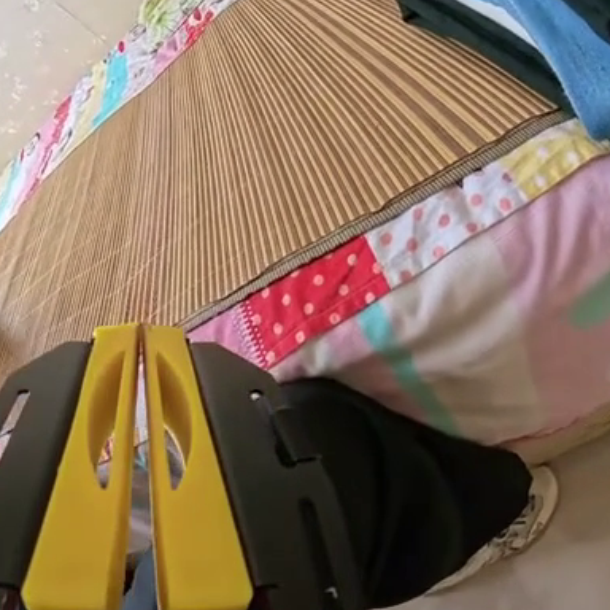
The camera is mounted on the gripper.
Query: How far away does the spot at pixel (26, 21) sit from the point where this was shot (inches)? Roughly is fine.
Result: 52 in
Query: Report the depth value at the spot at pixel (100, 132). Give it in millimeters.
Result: 970 mm
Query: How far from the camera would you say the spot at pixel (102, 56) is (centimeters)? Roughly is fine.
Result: 153 cm
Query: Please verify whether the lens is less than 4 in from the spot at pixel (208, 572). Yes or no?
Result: Yes
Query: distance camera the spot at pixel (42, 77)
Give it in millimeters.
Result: 1505 mm
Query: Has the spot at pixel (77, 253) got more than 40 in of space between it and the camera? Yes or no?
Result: No
